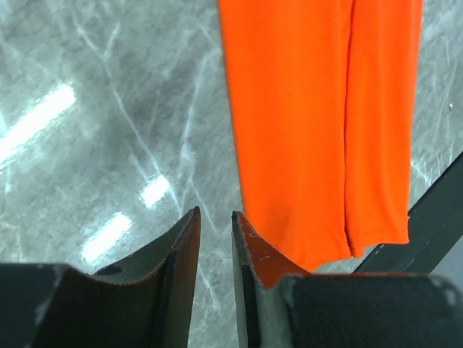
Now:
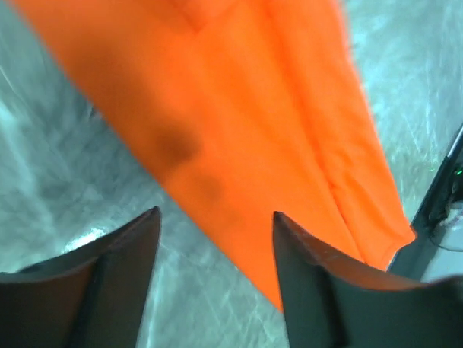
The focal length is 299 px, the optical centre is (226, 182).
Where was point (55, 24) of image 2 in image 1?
out of view
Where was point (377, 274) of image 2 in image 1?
on the gripper
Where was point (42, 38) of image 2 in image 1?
out of view
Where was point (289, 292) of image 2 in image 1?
on the gripper
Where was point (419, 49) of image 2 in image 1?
out of view
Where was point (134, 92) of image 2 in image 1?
out of view
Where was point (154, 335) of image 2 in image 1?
[193, 121]
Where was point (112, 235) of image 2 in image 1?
on the gripper
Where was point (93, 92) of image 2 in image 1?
out of view
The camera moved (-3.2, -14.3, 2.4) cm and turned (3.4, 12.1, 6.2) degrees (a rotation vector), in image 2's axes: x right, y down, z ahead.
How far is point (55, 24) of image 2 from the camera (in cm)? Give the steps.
In image 1: out of view, so can't triangulate
Depth by eye ≈ 15.4 cm
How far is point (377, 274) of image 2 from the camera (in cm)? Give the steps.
In image 1: it moves with the camera, so can't triangulate
Depth by eye ≈ 7.4 cm
